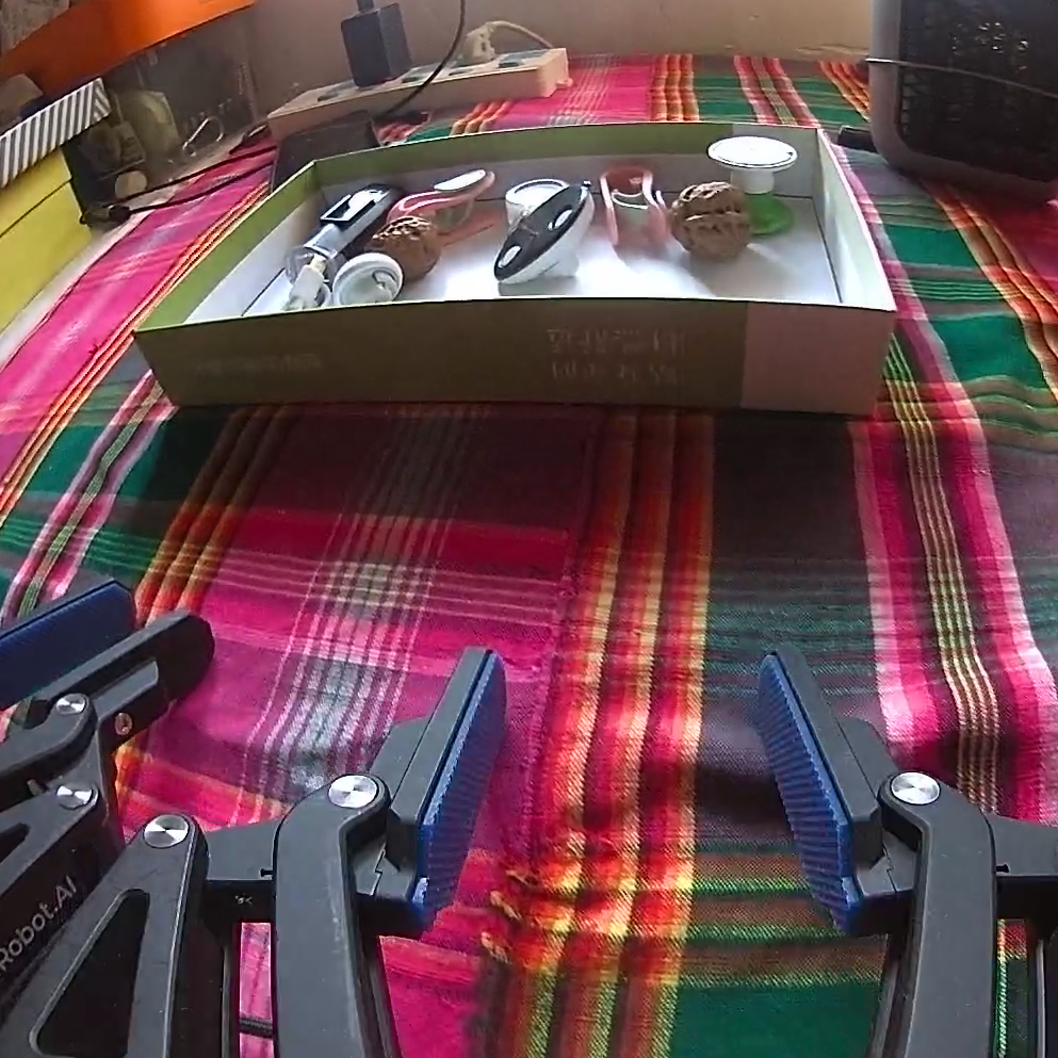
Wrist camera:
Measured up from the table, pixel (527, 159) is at 2 cm.
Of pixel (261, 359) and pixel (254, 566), pixel (261, 359) is higher.
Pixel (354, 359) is 2 cm above the table.
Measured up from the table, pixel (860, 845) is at 4 cm.
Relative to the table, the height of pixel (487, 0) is 7 cm.
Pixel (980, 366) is 0 cm above the table.
